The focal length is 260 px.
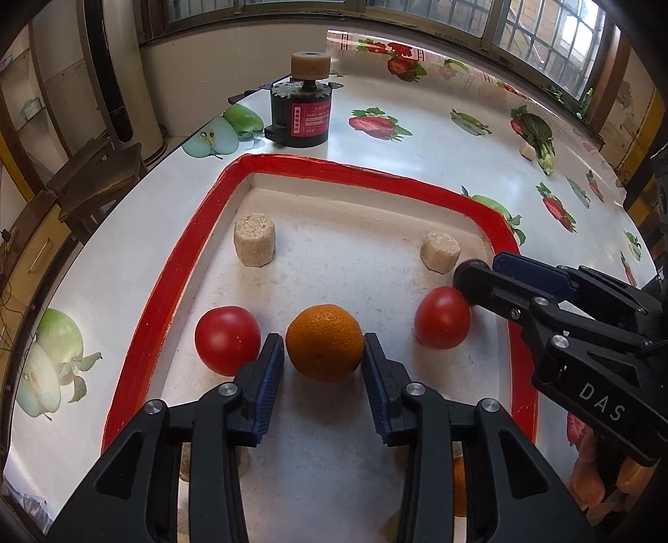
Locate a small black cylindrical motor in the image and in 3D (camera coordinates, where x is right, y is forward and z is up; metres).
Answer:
(299,113), at (-0.019, 0.192, 0.139)

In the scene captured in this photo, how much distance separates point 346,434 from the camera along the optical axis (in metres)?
0.107

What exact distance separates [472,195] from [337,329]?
0.202 meters

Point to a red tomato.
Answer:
[228,339]

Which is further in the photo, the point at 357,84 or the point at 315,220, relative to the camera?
the point at 357,84

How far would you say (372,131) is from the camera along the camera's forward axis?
0.821 ft

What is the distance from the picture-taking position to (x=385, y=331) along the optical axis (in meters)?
0.135

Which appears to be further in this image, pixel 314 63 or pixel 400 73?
pixel 400 73

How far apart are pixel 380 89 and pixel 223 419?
1.507 ft

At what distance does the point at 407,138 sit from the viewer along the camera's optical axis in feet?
0.820

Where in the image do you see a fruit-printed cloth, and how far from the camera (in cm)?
(418, 109), 30.7 cm

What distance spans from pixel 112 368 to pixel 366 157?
261 millimetres

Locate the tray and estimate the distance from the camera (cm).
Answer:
(375, 176), 16.4 cm

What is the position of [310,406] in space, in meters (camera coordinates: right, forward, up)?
(-0.005, 0.113, -0.064)

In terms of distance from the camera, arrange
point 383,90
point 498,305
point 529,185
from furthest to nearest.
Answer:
point 383,90 → point 529,185 → point 498,305

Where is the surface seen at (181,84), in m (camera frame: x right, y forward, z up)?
(-0.900, 1.144, 1.225)

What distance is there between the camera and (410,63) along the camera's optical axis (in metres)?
0.335

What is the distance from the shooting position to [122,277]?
0.438ft

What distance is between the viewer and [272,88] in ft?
0.621

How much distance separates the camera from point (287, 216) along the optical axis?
0.172m

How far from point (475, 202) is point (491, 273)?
0.254 ft
